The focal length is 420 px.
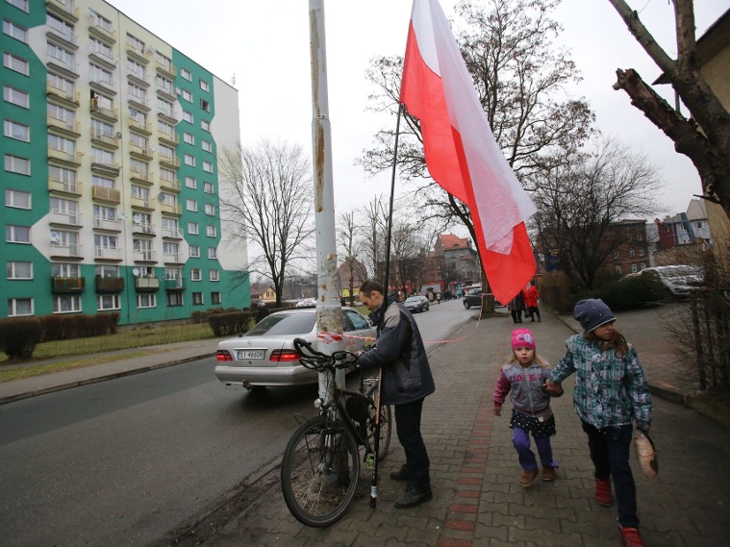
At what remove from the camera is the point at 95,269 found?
3426 centimetres

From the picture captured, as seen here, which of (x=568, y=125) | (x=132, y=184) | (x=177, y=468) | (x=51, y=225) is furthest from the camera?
(x=132, y=184)

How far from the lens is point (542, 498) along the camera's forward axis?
10.3 ft

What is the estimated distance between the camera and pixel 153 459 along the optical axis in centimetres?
468

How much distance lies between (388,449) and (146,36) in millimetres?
50695

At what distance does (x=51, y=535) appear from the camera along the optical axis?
3.14 metres

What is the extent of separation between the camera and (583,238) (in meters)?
22.3

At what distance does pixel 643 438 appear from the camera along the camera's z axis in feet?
8.47

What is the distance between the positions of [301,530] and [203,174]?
1951 inches

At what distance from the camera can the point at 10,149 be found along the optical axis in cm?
2914

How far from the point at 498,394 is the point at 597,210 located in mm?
21672

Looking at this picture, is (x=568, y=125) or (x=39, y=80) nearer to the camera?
(x=568, y=125)

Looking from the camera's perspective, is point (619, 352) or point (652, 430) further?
point (652, 430)

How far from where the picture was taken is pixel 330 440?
3.14 metres

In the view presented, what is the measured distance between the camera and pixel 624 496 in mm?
2614

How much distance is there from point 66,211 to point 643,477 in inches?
1569

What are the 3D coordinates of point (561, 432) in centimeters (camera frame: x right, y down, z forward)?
(209, 170, 455)

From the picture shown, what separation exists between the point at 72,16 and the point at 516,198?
45396 mm

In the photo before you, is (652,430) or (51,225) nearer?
(652,430)

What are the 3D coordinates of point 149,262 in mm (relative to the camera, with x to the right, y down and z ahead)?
(-20534, -1004, 39090)

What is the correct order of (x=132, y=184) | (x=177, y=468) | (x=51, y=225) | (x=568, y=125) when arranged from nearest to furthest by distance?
(x=177, y=468)
(x=568, y=125)
(x=51, y=225)
(x=132, y=184)

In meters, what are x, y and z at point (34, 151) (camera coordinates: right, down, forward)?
(-25.00, -9.22, 30.69)

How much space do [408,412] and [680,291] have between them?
13.6 feet
